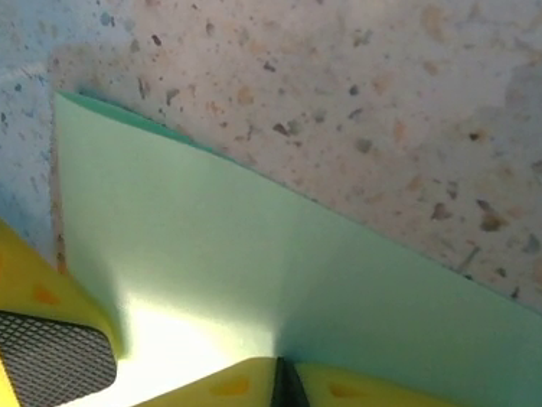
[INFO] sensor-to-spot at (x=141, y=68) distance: 0.08 meters.
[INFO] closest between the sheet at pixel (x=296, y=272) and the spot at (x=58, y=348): The sheet at pixel (x=296, y=272).
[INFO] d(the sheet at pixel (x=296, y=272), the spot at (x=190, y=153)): 0.02 meters.
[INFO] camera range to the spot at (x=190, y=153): 0.08 meters.
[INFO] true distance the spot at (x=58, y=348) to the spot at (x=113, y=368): 0.01 meters.
